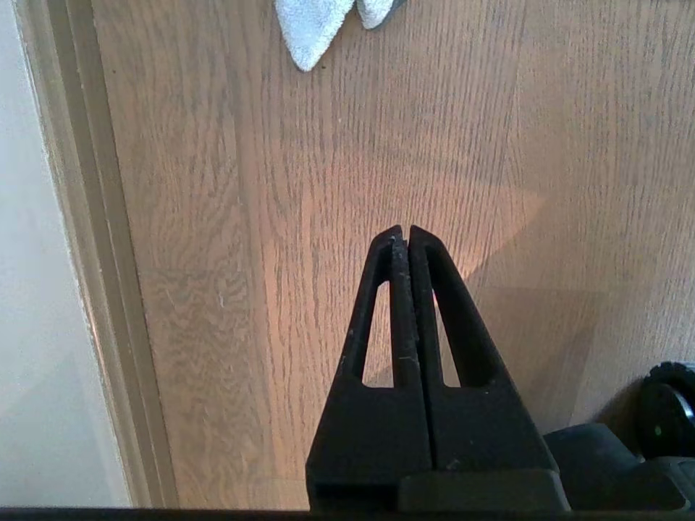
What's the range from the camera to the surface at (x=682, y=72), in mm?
About 404 millimetres from the camera.
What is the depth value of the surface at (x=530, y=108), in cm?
Estimated at 42.6 centimetres.
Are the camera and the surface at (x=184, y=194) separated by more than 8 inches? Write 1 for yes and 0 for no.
1
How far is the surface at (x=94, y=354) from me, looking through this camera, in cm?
Close to 46.4 centimetres.
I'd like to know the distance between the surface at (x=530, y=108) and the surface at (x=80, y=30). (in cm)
Looks like 38.9 centimetres.
